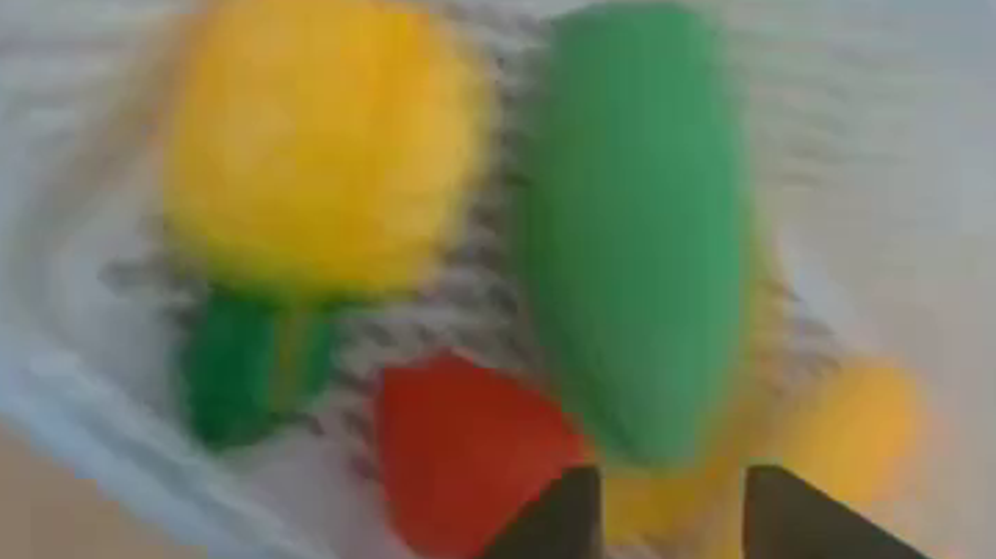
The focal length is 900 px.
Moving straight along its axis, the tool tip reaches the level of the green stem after 4.1 cm.
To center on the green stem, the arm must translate left.
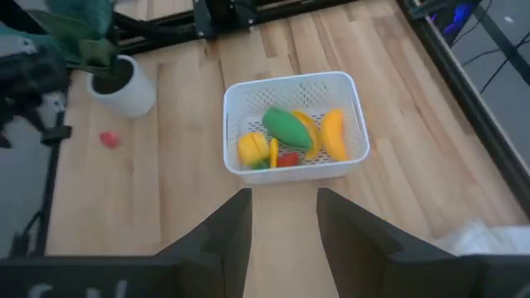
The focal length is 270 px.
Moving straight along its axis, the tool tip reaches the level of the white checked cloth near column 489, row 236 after 17.8 cm.
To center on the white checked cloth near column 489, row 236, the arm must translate right.
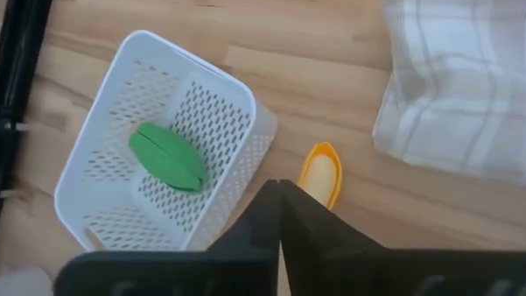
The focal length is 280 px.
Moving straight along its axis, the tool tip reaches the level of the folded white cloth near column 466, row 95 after 8.4 cm.
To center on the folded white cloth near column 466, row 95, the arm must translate right.
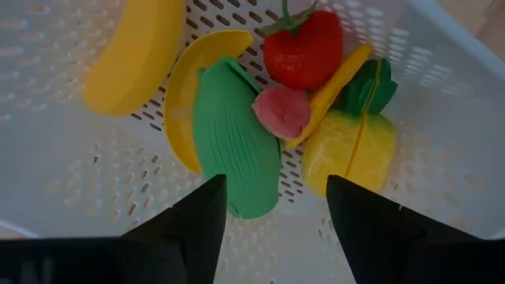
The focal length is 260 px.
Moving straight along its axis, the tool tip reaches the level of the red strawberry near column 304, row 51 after 3.3 cm.
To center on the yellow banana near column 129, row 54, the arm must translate left.
